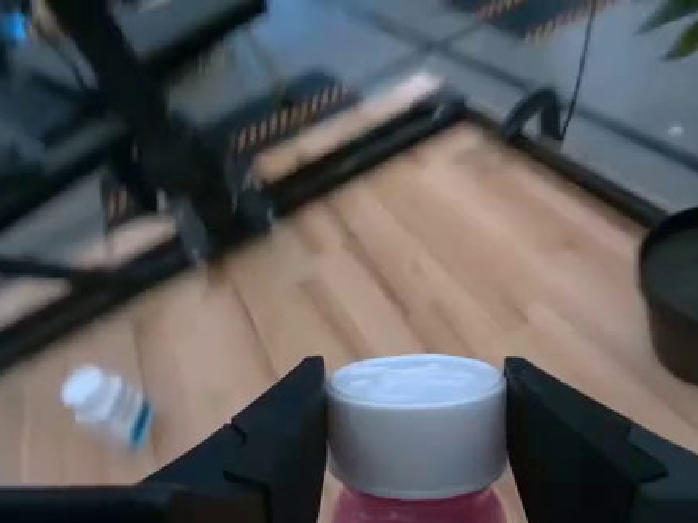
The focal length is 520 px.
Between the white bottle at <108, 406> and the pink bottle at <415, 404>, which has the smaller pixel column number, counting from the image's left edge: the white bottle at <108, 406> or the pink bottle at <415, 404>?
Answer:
the white bottle
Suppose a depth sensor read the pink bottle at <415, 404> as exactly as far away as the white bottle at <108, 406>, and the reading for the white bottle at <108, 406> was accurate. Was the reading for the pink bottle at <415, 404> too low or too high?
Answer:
too high
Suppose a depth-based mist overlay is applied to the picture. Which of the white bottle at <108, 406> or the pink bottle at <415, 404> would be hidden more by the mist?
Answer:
the white bottle
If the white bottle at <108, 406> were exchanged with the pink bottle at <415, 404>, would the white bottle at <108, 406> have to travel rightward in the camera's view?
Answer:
yes
